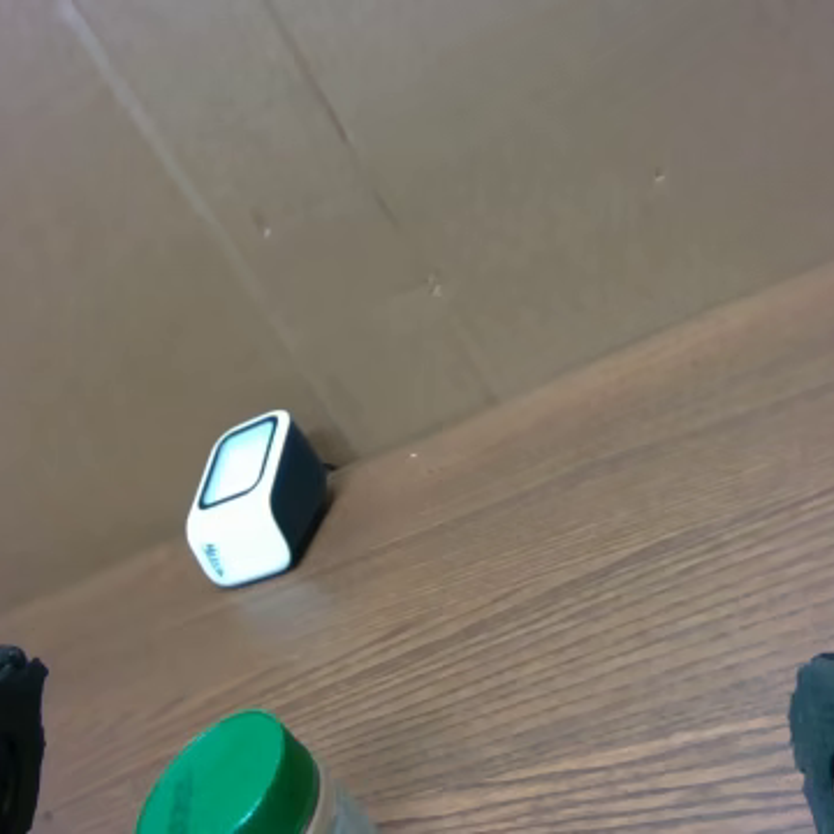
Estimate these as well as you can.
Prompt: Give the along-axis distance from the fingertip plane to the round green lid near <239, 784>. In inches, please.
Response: 4.7in from the fingertips.

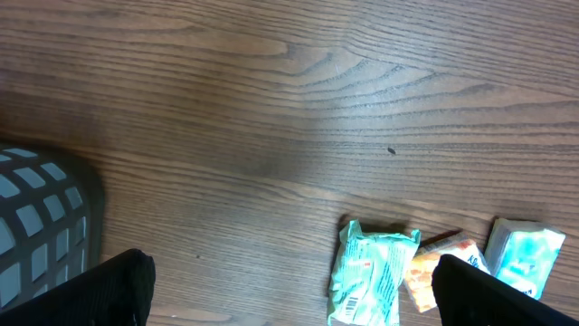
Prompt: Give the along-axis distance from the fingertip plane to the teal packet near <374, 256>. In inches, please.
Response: 5.3in from the fingertips.

